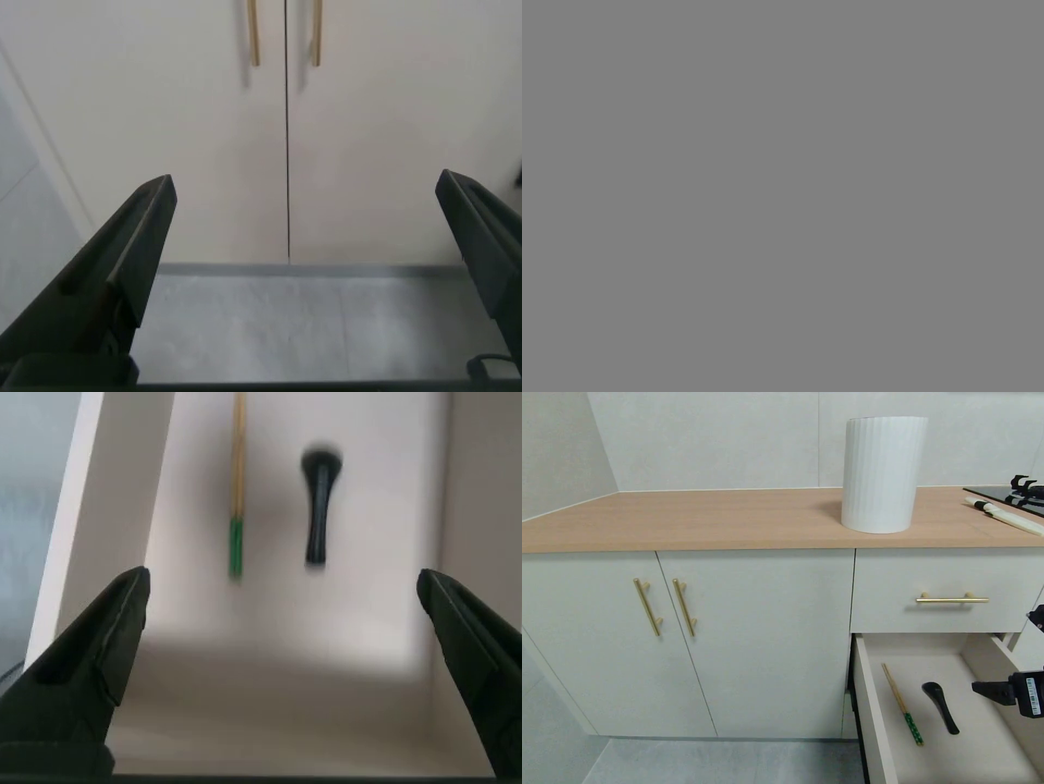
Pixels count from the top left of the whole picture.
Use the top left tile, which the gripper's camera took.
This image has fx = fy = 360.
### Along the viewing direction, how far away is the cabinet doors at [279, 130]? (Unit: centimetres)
57 cm, roughly.

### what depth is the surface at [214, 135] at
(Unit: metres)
That's 0.59 m.

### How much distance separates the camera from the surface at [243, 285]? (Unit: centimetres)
Looks like 89 cm.

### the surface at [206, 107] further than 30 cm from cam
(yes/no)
yes

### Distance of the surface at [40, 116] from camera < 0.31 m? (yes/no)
no

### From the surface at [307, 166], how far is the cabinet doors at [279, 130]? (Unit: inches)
It's about 3 in.

